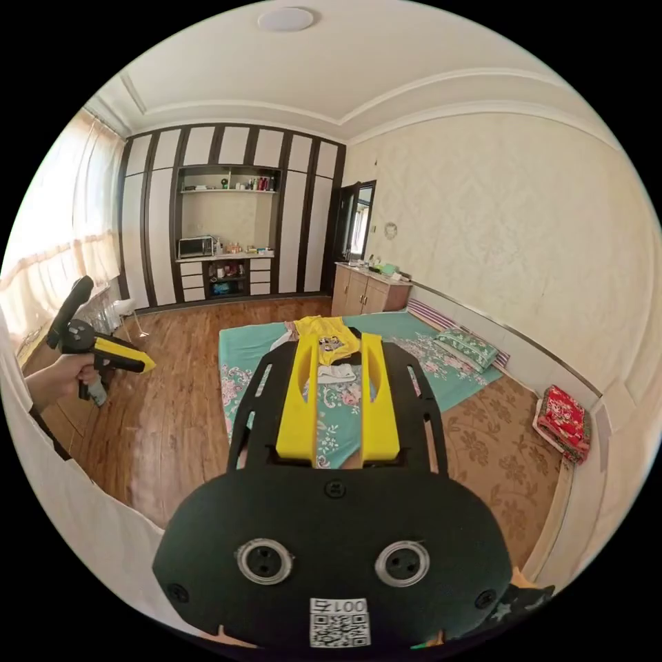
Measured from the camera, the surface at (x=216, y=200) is 2.90 metres away.
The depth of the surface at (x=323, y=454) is 0.70 metres.
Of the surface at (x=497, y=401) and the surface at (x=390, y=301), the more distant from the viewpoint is the surface at (x=390, y=301).
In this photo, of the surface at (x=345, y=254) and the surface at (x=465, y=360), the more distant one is the surface at (x=345, y=254).
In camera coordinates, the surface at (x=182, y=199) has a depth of 2.51 metres.
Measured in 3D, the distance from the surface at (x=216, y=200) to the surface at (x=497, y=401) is 5.11 metres.
